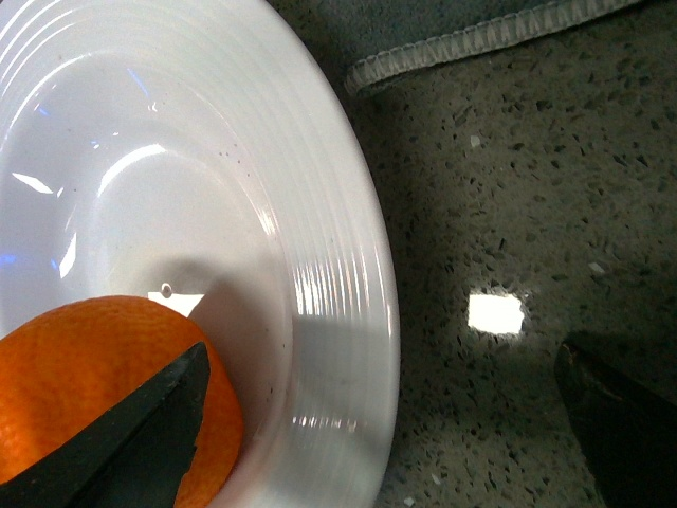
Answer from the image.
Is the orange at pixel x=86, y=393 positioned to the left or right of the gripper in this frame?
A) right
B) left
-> B) left
